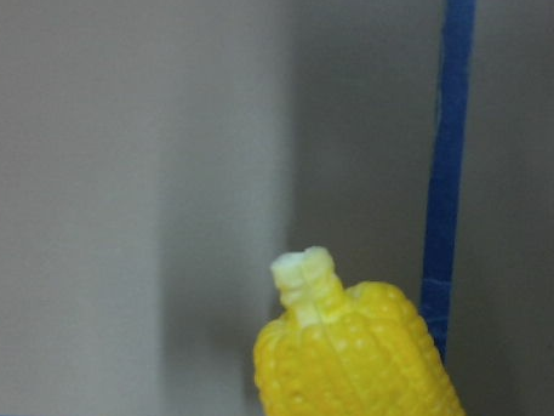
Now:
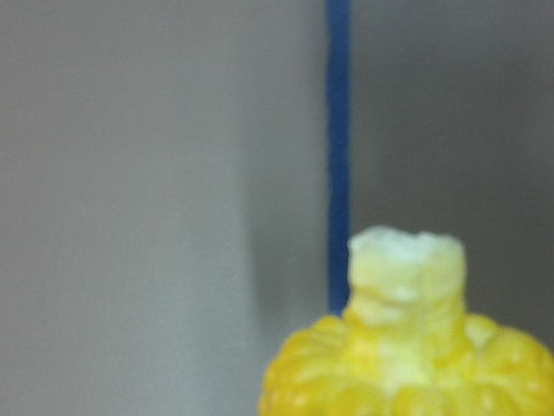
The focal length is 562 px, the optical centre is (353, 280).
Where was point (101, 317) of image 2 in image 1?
[106, 283]
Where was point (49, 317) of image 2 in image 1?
[41, 279]
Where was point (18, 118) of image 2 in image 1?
[15, 22]
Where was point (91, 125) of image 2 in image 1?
[108, 38]
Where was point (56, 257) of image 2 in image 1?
[54, 205]
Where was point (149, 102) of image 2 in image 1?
[184, 13]
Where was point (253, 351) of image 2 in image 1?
hidden
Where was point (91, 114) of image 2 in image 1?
[109, 24]
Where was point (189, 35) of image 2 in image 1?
out of view
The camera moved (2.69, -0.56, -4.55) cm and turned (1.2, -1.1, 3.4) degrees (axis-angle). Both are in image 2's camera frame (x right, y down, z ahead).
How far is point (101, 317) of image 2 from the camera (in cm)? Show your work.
In image 1: (106, 283)
Lens distortion: small
With the camera's turn undone = (106, 283) rotated by (-1.2, 1.1, -3.4) degrees = (120, 309)
Disparity in x = 120 - 101 = 19 px
Pixels from centre = 120 - 353 = -233 px
Depth = (focal length · move right - pixels from centre · move ahead) / disparity = (562 · 2.69 - (-233) · (-4.55)) / 19 = (1511.78 - 1060.15) / 19 = 451.63 / 19 = 23.8 cm
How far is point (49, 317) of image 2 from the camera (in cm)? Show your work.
In image 1: (41, 279)
Lens distortion: small
With the camera's turn undone = (41, 279) rotated by (-1.2, 1.1, -3.4) degrees = (56, 309)
Disparity in y = 309 - 317 = -8 px, too small to triangulate
Depth ≈ 23.5 cm
